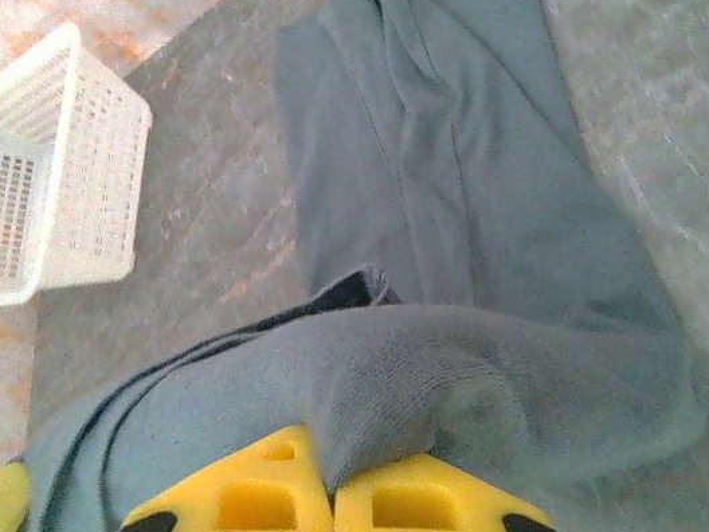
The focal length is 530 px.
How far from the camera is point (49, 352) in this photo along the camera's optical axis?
61.0cm

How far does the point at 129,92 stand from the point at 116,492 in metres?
0.471

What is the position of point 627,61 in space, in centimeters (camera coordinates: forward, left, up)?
(27.4, -14.2, 10.7)

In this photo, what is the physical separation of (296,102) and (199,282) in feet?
0.575

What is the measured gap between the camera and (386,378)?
0.077 metres

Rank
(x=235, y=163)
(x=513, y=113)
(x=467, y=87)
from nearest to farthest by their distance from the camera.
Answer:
1. (x=513, y=113)
2. (x=467, y=87)
3. (x=235, y=163)

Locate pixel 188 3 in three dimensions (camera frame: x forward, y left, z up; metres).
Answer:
(0.525, 0.170, 0.269)

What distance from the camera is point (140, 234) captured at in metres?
0.531

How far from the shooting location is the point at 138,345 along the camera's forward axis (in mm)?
497

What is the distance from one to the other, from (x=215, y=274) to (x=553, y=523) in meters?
0.310

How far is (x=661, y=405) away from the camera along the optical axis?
0.657 ft

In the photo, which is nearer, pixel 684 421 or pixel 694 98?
pixel 684 421

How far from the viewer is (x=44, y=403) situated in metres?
0.592

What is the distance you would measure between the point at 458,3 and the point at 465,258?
6.81 inches

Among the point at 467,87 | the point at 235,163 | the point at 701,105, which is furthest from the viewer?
the point at 235,163

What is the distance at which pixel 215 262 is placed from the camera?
449 millimetres

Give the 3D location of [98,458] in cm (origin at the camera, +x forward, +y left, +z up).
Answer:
(14.6, 7.2, -5.5)

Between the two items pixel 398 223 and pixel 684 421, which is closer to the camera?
pixel 684 421

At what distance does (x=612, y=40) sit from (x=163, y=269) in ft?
1.333

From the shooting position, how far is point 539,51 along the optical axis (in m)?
0.305

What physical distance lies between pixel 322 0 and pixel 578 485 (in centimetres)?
39.2

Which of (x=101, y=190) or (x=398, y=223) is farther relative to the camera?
(x=101, y=190)

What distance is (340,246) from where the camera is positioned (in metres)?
0.368
